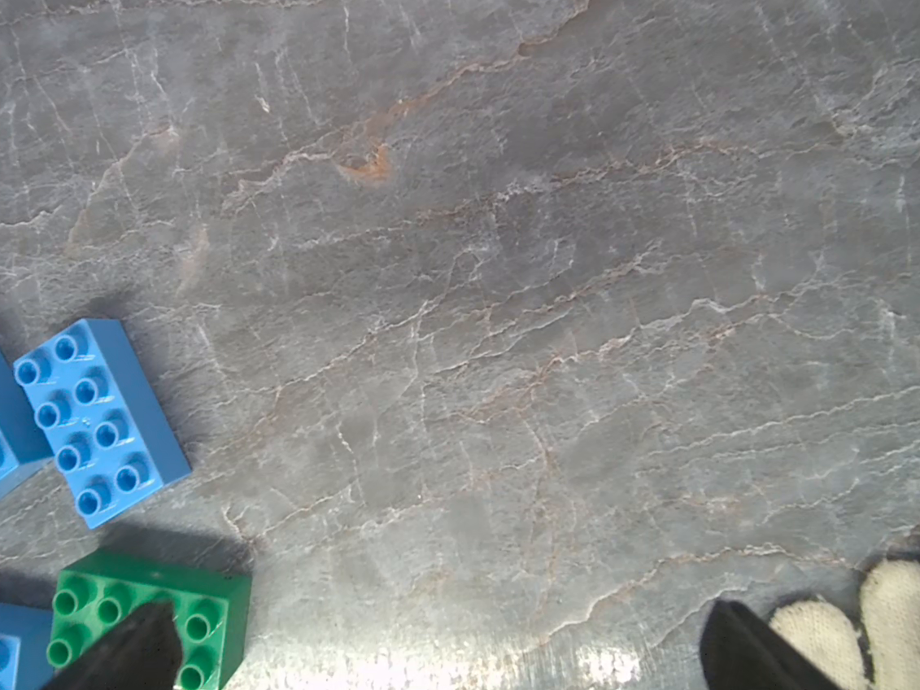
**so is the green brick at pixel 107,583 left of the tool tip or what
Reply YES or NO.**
YES.

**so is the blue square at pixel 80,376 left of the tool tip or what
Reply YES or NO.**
YES.

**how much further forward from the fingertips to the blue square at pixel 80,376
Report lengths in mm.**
Approx. 106 mm.

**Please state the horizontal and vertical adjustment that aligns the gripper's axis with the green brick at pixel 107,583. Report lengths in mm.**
Left by 117 mm / down by 74 mm.

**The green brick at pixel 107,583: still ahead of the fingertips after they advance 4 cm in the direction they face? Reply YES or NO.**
YES.

